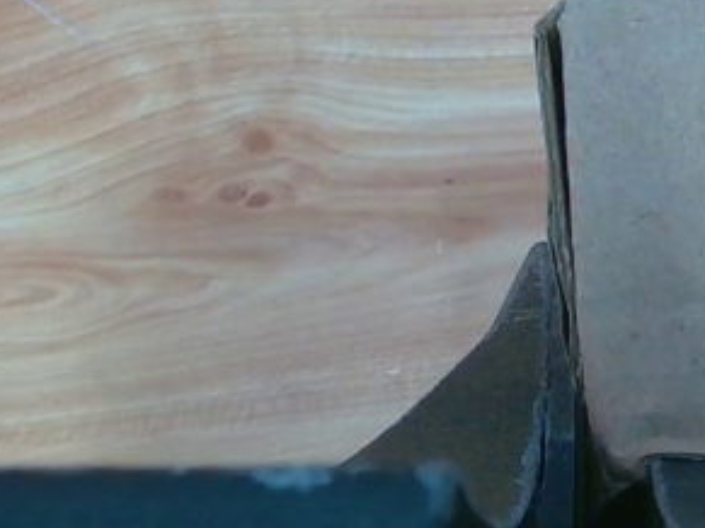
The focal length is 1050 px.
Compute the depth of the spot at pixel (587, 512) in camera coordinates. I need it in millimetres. 84 mm.
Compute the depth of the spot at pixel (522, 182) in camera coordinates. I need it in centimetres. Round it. 19 cm.
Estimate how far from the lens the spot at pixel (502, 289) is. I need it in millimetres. 187 mm.
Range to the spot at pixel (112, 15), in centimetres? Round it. 22 cm.
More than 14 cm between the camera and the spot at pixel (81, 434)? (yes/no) Yes.
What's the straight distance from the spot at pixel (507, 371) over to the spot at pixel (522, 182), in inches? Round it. 4 in.
